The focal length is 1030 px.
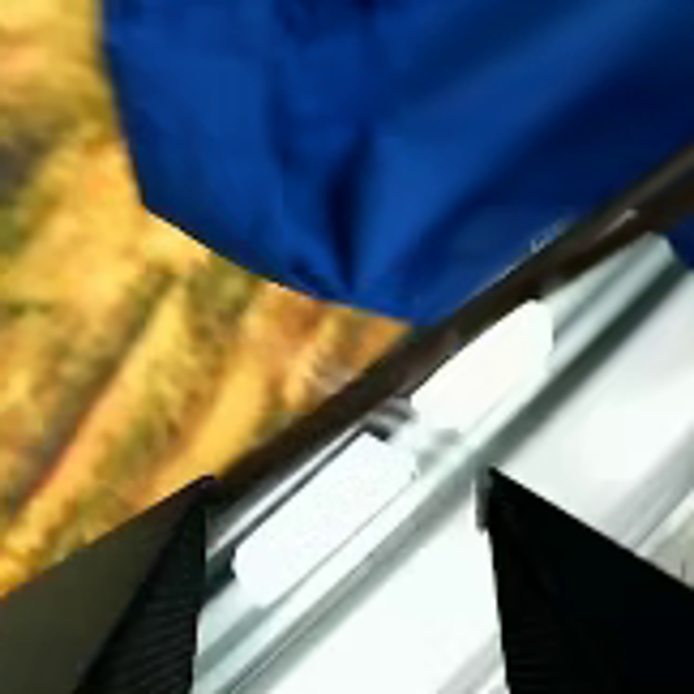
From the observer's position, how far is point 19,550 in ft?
1.198

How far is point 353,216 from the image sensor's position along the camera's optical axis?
352mm

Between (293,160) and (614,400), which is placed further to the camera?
(614,400)

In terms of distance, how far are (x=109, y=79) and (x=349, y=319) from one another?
0.439 feet

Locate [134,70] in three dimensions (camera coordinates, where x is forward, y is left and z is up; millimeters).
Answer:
(333, 69, 90)

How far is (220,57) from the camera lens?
342 mm

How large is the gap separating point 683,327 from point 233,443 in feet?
0.761

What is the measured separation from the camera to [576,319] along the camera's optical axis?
47.2 cm

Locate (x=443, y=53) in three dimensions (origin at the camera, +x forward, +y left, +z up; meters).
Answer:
(0.369, -0.034, 0.105)

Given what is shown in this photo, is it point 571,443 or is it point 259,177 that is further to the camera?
point 571,443

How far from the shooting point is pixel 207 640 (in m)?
0.417

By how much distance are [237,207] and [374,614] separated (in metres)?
0.199

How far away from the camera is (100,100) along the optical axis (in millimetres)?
348

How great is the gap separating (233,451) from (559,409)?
0.161 meters

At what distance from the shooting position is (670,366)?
500 mm

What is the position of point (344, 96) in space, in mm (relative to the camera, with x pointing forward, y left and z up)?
(363, 1, 88)

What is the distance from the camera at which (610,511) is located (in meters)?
0.502

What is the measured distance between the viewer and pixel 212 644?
0.418m

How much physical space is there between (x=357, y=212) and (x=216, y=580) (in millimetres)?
163

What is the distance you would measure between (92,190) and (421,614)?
0.783 ft
